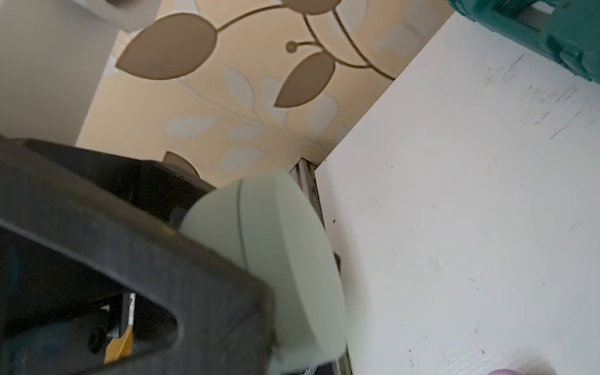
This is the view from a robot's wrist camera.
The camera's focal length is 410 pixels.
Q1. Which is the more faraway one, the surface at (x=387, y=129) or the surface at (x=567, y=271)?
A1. the surface at (x=387, y=129)

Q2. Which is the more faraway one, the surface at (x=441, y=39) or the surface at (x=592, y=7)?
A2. the surface at (x=441, y=39)

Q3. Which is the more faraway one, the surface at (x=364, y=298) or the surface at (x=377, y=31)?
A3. the surface at (x=377, y=31)

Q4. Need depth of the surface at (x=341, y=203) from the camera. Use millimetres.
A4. about 549 mm

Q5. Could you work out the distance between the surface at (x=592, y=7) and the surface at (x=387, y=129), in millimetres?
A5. about 253 mm

